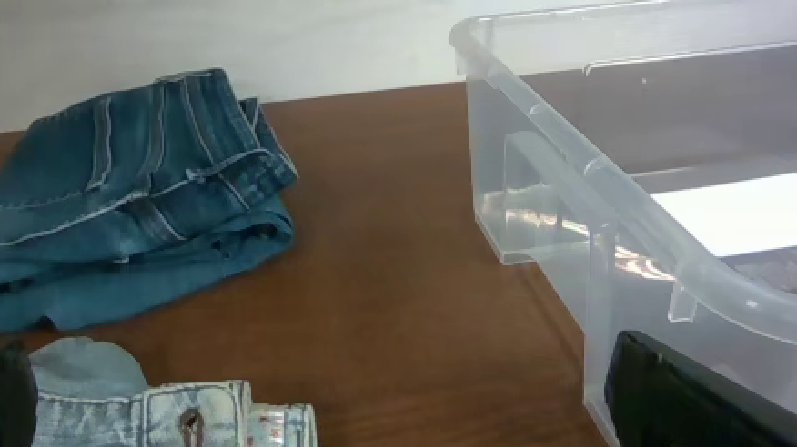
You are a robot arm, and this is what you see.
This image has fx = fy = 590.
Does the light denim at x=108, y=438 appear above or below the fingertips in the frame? Below.
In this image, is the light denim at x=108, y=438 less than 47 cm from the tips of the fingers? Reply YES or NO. YES.
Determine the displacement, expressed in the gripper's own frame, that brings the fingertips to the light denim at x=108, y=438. 9.0 cm left, 14.0 cm down, 9.6 cm forward.
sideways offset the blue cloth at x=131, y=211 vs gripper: 12.2 cm left.
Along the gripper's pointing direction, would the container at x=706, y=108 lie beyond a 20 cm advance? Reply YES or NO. YES.
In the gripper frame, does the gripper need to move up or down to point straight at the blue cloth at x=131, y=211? Down.
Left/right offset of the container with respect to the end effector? 27.6 cm right.
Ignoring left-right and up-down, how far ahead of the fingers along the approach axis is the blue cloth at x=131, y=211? 24.7 cm.
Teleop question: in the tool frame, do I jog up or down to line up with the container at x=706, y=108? Down.
